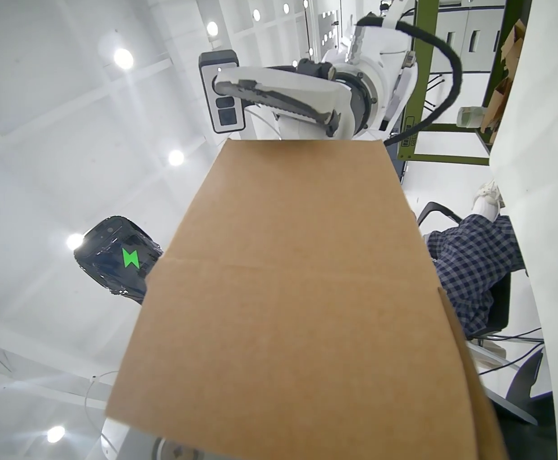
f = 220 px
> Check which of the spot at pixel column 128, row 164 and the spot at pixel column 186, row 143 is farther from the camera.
the spot at pixel column 186, row 143
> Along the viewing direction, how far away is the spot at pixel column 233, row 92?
around 0.3 ft
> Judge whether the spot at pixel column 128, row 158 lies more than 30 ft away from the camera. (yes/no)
no
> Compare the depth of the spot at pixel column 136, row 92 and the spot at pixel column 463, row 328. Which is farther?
the spot at pixel column 136, row 92
